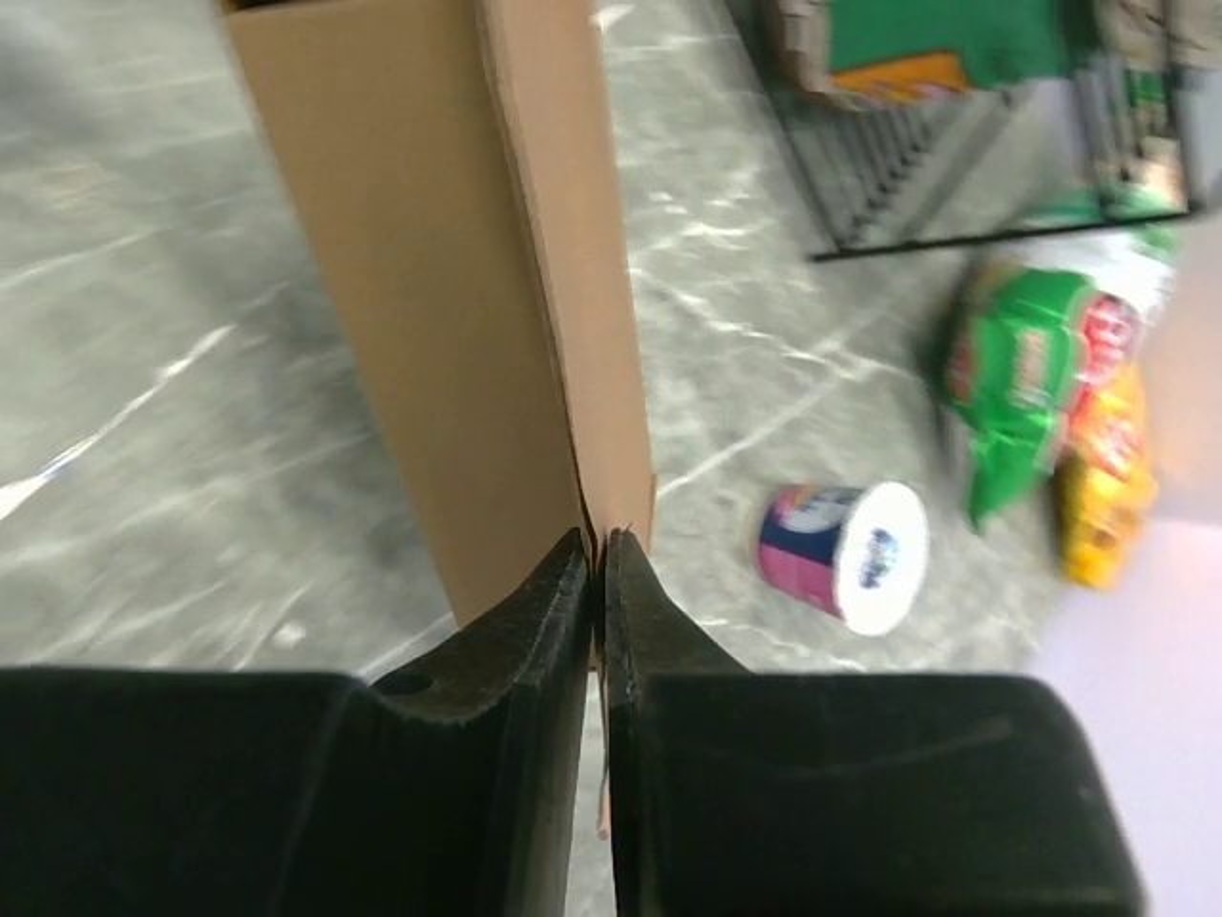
Q1. The yogurt cup stays where it is. Does the box at (x=440, y=128) need to be moved left or right to reach it?
A1. Right.

Q2. In this photo, which way must the box at (x=440, y=128) travel vertically to reach the yogurt cup: up or down?
A2. Down.

Q3. With respect to the box at (x=440, y=128), where is the yogurt cup in depth from the camera: farther or closer?
A3. Farther.

